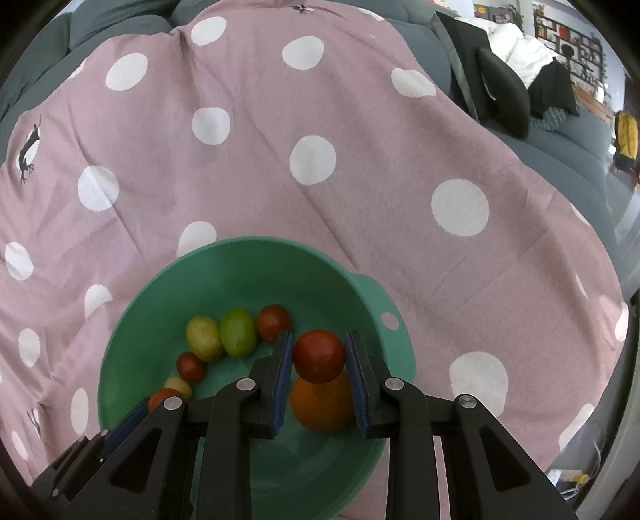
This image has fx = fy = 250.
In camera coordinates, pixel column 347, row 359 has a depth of 10.9cm.
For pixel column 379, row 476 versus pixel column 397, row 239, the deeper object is pixel column 397, row 239.
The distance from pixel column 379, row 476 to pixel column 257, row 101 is 44.4cm.
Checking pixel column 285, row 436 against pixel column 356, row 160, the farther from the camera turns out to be pixel column 356, row 160.
